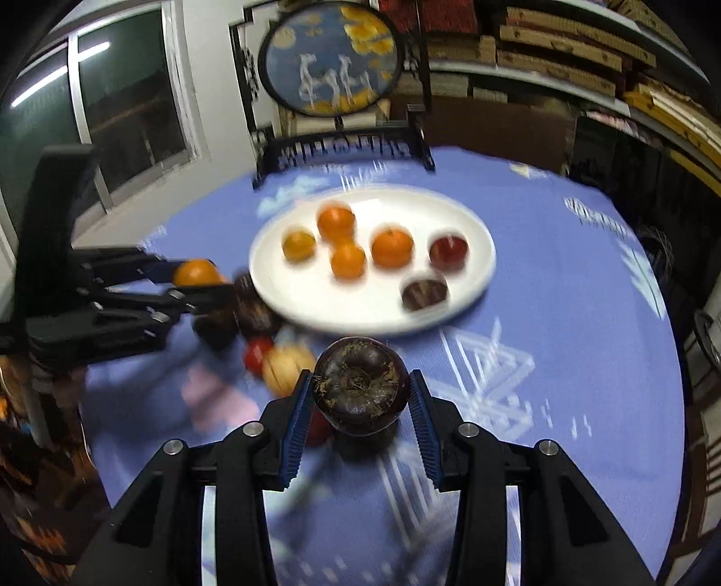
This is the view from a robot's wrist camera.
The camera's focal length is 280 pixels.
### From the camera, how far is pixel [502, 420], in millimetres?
Roughly 165 mm

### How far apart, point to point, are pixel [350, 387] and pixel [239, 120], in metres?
Roughly 1.636 m

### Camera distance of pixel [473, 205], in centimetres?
Roughly 38.5 cm

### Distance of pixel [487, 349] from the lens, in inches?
Roughly 8.2 in

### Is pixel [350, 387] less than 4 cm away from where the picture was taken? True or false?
False

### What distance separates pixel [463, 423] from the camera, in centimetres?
Roughly 7.8 cm

